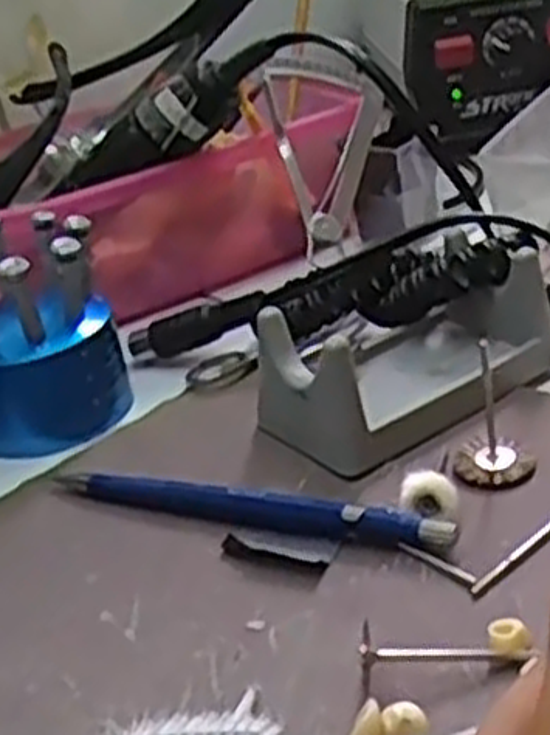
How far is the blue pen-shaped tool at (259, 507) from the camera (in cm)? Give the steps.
Edge pixels: (60, 482), (457, 535)
Real size parallel to the image plane ≈ 11.8 cm
Size in the image = √((457 - 60)² + (535 - 482)²) = 401 px
Focal length ≈ 1150 px
Distance = focal length × real size / size in the image = 1150 × 11.8 / 401 = 33.8 cm
